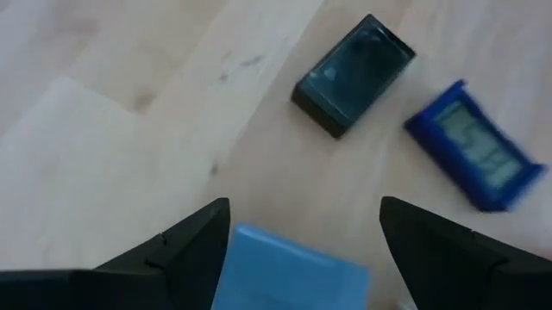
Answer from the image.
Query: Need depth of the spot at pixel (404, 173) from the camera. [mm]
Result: About 145 millimetres.
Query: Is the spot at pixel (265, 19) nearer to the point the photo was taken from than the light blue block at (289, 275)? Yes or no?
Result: no
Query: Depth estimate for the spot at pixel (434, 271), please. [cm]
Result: The camera is 8 centimetres from the spot at pixel (434, 271).
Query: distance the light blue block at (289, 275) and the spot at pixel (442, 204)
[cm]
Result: My estimate is 9 centimetres.
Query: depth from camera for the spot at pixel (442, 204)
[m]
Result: Somewhere near 0.14 metres.
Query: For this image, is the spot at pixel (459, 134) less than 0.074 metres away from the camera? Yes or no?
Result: no
